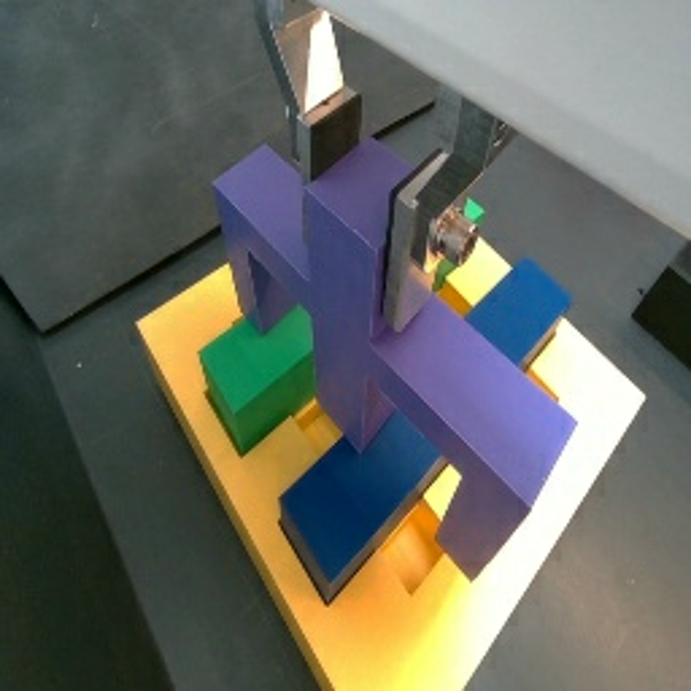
[INFO] the spot at (449,546) camera distance: 177 mm
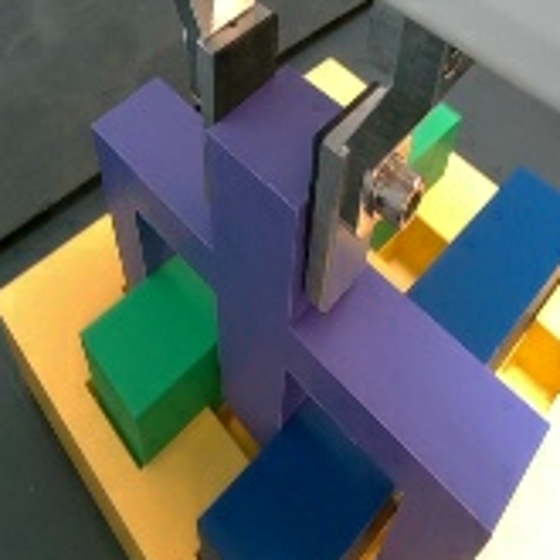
[INFO] the spot at (551,239) camera distance: 237 mm
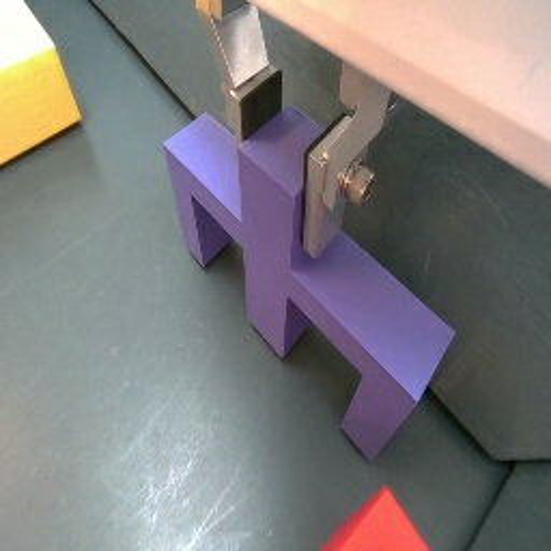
[INFO] the spot at (399,171) camera distance: 155 mm
